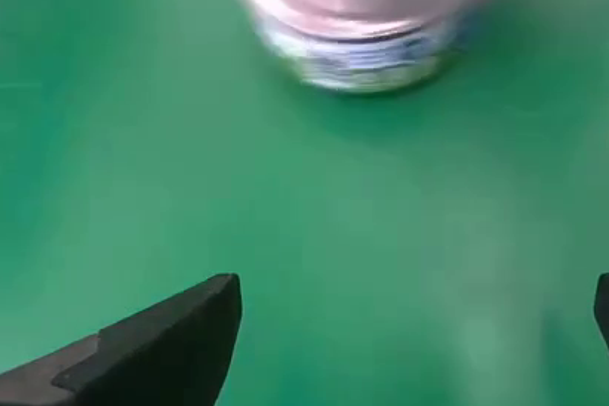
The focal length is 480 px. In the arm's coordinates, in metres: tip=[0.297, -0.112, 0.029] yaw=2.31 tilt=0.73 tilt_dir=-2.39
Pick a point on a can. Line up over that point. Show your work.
Can: pixel (356, 5)
Going straight down, the gripper lands at: (413, 319)
Offset right in the image: about -0.017 m
Offset up in the image: about 0.084 m
Image right, in the arm's axes = (cos(yaw), sin(yaw)) = (cos(2.31), sin(2.31)) = (-0.674, 0.739)
Image up, in the arm's axes = (-sin(yaw), cos(yaw)) = (-0.739, -0.674)
Move = offset right * image right + offset up * image up = -0.017 * (-0.674, 0.739) + 0.084 * (-0.739, -0.674) = (-0.051, -0.069) m
Target = tip + move = (0.297, -0.112) + (-0.051, -0.069) = (0.246, -0.181) m
Distance to move = sqrt((-0.051)^2 + (-0.069)^2) = 0.086 m
Lined up to begin with (within 0.02 m)? 0.086 >= 0.02, so no
